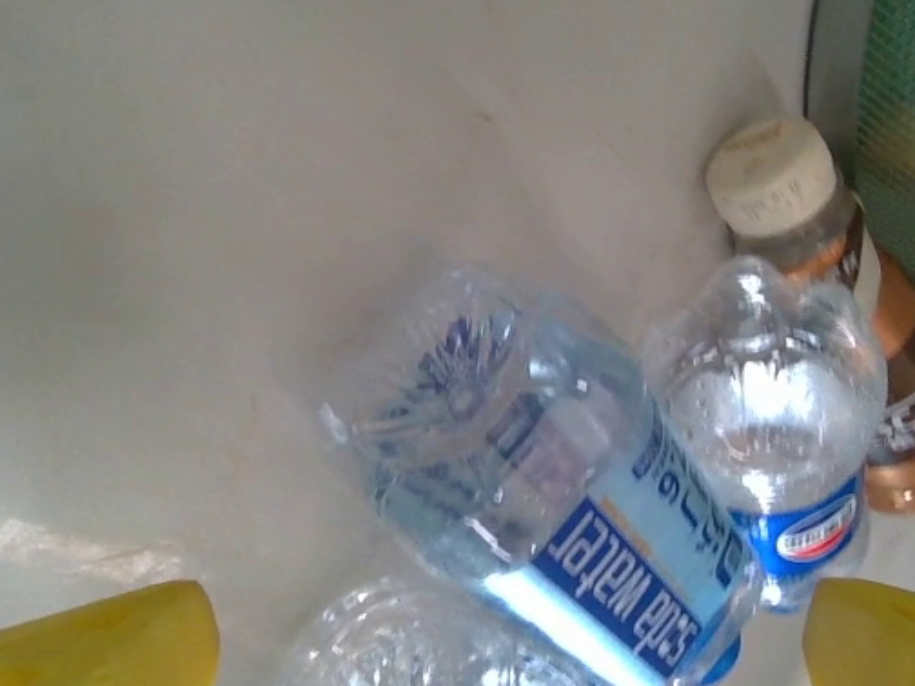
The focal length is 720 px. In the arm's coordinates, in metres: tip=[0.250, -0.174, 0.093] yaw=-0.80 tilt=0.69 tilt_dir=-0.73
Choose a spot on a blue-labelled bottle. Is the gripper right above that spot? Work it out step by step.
Blue-labelled bottle: at (501, 429)
Going straight down, the gripper lands at: (272, 410)
Offset right in the image ~ 0.023 m
Offset up in the image ~ 0.007 m (measured in the arm's xy plane; from this camera angle, the point appears below the landing spot)
Image right, in the arm's axes = (cos(yaw), sin(yaw)) = (cos(-0.80), sin(-0.80)) = (0.697, -0.717)
Image up, in the arm's axes = (-sin(yaw), cos(yaw)) = (0.717, 0.697)
Move = offset right * image right + offset up * image up = 0.023 * (0.697, -0.717) + 0.007 * (0.717, 0.697) = (0.021, -0.012) m
New position = tip + move = (0.250, -0.174) + (0.021, -0.012) = (0.271, -0.186) m
Length of the move = sqrt(0.021**2 + (-0.012)**2) = 0.024 m
Lined up (within 0.02 m)? 0.024 >= 0.02, so no
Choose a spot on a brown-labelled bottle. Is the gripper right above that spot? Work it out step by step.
Brown-labelled bottle: at (779, 193)
Going straight down, the gripper lands at: (272, 410)
Offset right in the image ~ 0.132 m
Offset up in the image ~ 0.032 m
Image right, in the arm's axes = (cos(yaw), sin(yaw)) = (cos(-0.80), sin(-0.80)) = (0.697, -0.717)
Image up, in the arm's axes = (-sin(yaw), cos(yaw)) = (0.717, 0.697)
Move = offset right * image right + offset up * image up = 0.132 * (0.697, -0.717) + 0.032 * (0.717, 0.697) = (0.115, -0.072) m
New position = tip + move = (0.250, -0.174) + (0.115, -0.072) = (0.365, -0.246) m
Length of the move = sqrt(0.115**2 + (-0.072)**2) = 0.136 m
Lined up (within 0.02 m)? 0.136 >= 0.02, so no
